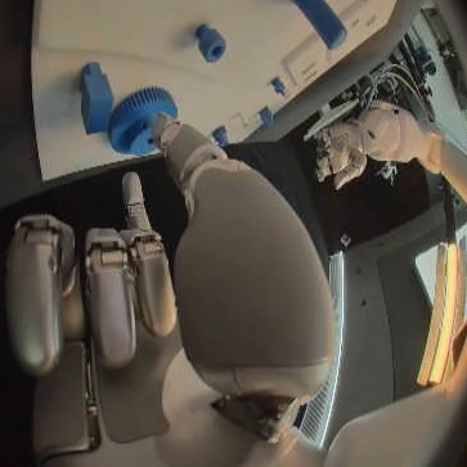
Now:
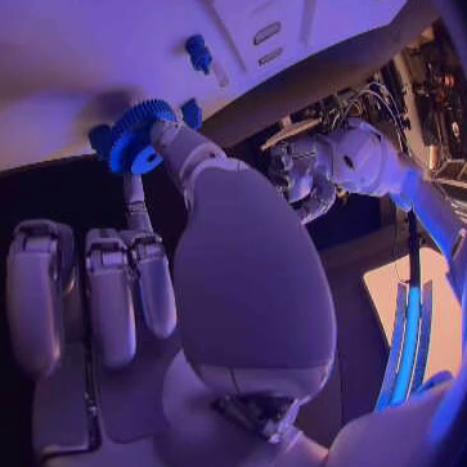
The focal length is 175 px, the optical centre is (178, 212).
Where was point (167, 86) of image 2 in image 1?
[258, 102]
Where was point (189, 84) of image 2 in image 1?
[267, 98]
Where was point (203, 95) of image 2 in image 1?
[272, 103]
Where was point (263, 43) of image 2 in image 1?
[306, 71]
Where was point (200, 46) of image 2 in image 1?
[279, 82]
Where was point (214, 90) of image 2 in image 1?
[278, 99]
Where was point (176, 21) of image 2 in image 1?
[271, 73]
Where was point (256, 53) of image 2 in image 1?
[303, 76]
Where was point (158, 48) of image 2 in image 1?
[261, 84]
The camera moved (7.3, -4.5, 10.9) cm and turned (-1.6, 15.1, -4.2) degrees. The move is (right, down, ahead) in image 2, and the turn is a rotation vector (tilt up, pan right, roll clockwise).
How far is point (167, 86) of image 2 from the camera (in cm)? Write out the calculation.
Same point in image 1: (258, 102)
Lens distortion: too large to triangulate
Depth by eye ≈ 13.2 cm
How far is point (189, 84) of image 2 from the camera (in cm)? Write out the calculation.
Same point in image 1: (267, 98)
Lens distortion: too large to triangulate
Depth by eye ≈ 14.3 cm
